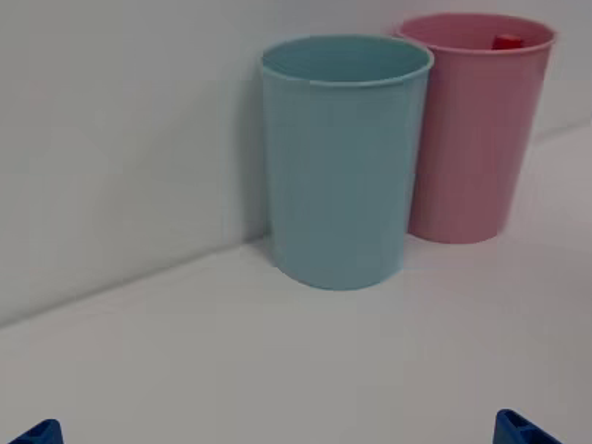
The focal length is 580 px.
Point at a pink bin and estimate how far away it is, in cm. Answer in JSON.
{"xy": [475, 124], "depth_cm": 58.1}
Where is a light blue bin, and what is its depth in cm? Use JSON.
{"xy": [342, 159], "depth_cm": 51.6}
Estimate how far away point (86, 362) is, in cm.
52.6
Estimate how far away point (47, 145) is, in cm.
51.5
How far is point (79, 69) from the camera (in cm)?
49.8
